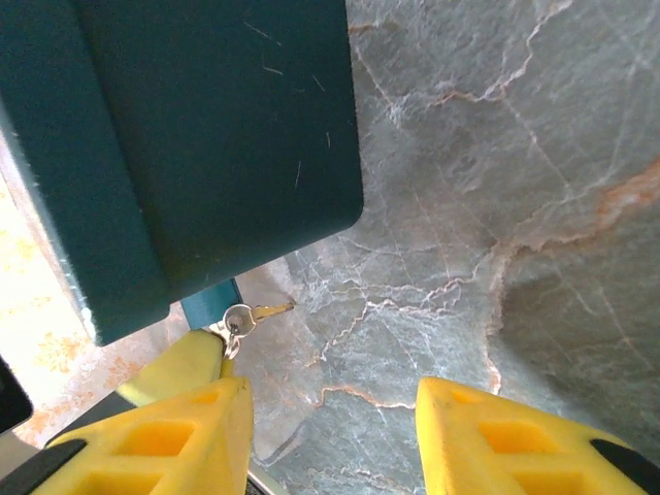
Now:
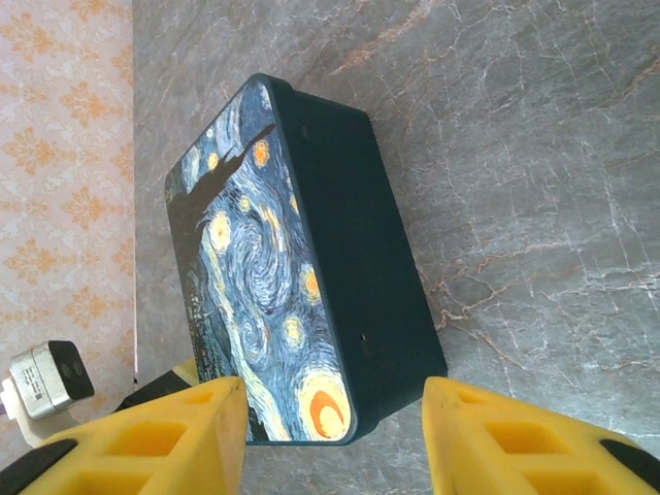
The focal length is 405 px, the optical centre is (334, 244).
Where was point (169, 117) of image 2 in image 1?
hidden
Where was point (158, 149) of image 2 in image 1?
hidden
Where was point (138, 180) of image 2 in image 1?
hidden
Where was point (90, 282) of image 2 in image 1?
hidden
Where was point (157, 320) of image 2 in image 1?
hidden
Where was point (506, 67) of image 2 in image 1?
out of view
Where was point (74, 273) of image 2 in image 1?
hidden
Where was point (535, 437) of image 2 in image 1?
on the gripper
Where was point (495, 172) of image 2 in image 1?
out of view
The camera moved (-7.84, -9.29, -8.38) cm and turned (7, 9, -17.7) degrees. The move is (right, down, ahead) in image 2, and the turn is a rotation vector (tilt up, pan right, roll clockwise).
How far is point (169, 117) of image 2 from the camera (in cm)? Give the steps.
In image 1: hidden, so can't triangulate
Depth by eye: about 43.5 cm
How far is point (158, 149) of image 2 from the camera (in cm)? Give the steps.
In image 1: hidden, so can't triangulate
Depth by eye: about 45.7 cm
